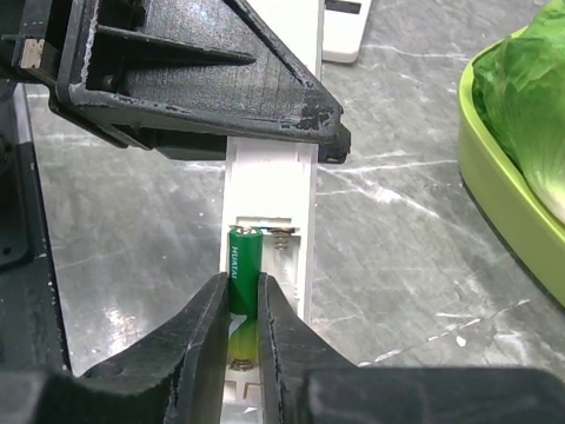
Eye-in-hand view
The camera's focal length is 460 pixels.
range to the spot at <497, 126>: 29.7 centimetres
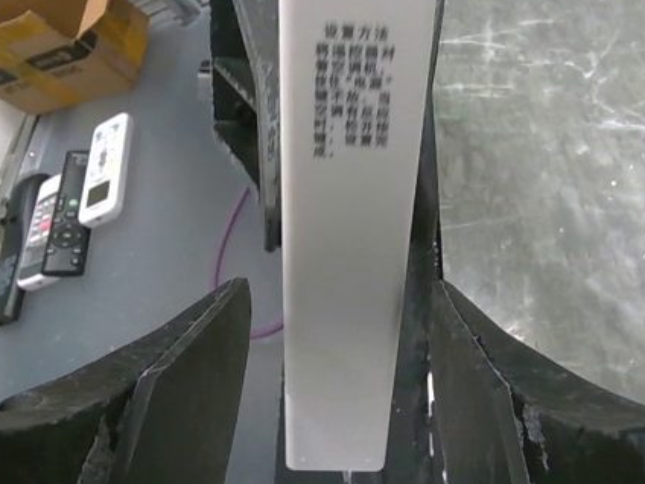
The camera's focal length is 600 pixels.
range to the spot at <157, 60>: 71.8 centimetres
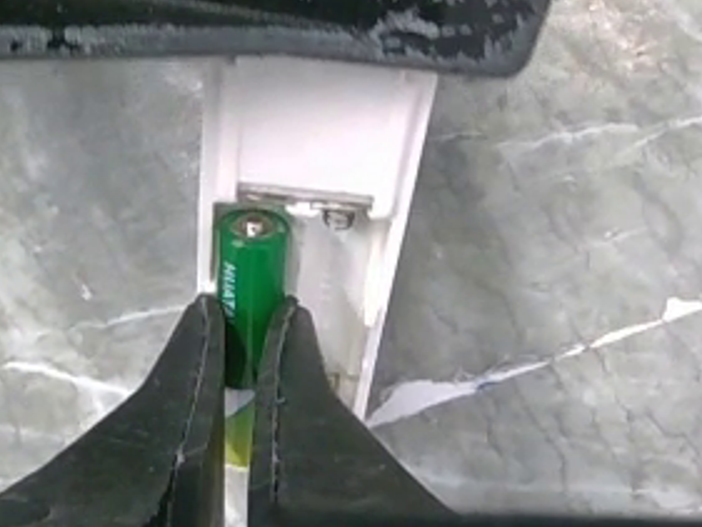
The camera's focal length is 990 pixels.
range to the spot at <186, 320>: 13.2 centimetres
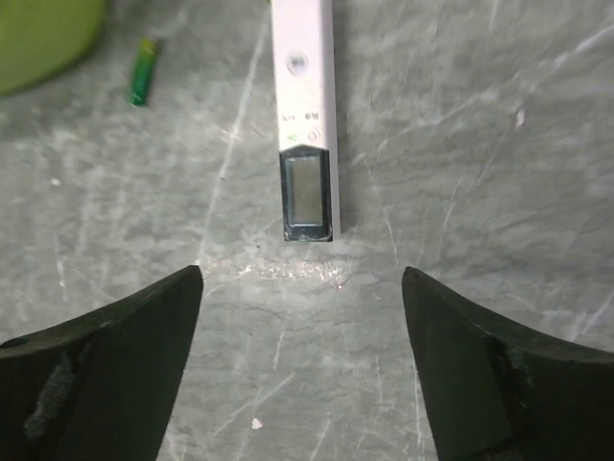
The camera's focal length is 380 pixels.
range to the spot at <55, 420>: 6.8 centimetres
